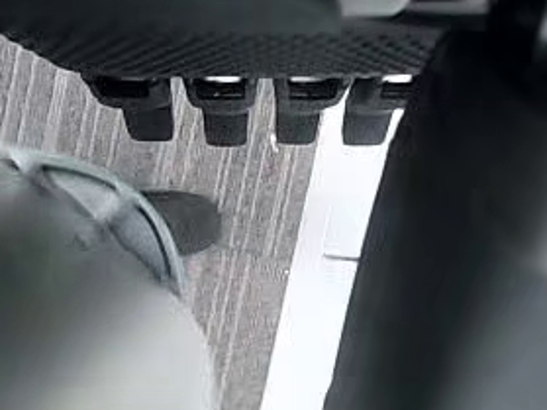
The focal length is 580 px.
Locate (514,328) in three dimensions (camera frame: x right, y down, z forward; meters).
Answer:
(0.021, 0.011, 0.050)

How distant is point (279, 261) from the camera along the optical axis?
67.3 centimetres

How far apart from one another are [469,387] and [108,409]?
104mm

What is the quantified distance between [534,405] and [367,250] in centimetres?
2.8

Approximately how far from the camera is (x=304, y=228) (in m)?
0.664

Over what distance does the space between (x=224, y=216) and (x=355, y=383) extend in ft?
1.934

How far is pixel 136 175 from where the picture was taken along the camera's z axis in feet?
2.077

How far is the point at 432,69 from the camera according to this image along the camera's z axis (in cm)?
6.4

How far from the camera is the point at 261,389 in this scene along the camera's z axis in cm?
66.4

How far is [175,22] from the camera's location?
69 mm

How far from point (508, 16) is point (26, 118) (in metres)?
0.620

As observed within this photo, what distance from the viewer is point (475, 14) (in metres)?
0.062

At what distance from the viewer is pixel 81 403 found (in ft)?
0.424

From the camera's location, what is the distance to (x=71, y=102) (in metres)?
0.618

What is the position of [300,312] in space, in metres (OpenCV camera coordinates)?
(0.029, 0.113, 0.606)

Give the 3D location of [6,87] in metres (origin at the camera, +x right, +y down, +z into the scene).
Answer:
(-0.274, -0.120, 0.604)

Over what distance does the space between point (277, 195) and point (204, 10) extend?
0.607m
